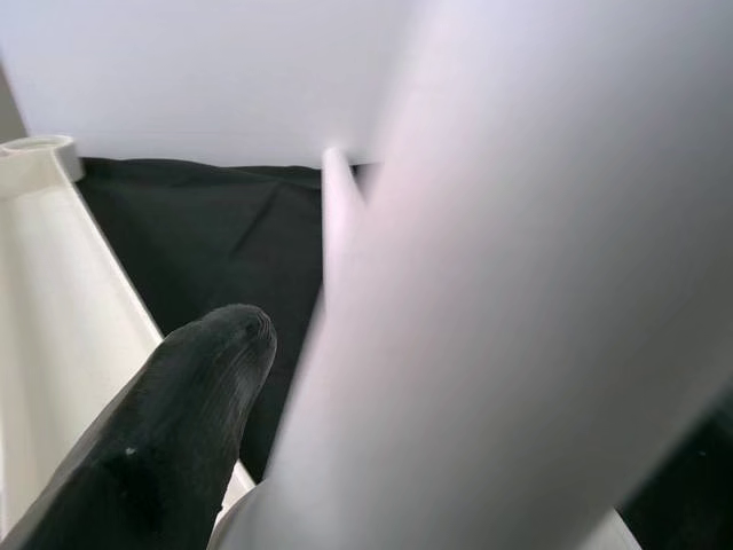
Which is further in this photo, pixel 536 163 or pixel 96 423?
pixel 536 163

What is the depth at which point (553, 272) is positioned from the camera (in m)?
0.08

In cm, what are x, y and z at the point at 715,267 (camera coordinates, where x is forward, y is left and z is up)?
(8.5, -6.4, 0.0)

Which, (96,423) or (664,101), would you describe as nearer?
(96,423)

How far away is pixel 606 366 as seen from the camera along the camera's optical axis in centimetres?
8.3

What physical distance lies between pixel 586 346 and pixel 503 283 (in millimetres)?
18

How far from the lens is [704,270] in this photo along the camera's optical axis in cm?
8.4

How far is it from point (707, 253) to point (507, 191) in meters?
0.04

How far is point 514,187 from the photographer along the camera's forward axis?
93 millimetres

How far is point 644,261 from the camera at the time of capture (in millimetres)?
81

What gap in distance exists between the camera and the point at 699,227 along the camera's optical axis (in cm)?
8.2

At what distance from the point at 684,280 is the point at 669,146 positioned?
0.03 m

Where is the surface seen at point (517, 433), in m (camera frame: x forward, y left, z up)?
(0.079, -0.026, -0.028)

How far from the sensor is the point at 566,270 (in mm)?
81

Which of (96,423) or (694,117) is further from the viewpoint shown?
(694,117)

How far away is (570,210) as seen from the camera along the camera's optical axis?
0.277 feet

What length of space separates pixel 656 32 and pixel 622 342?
68 mm

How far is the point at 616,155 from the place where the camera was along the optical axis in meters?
0.09

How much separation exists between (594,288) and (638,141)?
0.096 ft

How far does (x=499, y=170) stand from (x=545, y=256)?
0.084 ft

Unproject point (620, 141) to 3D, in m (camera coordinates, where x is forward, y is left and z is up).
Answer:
(0.087, -0.048, 0.024)
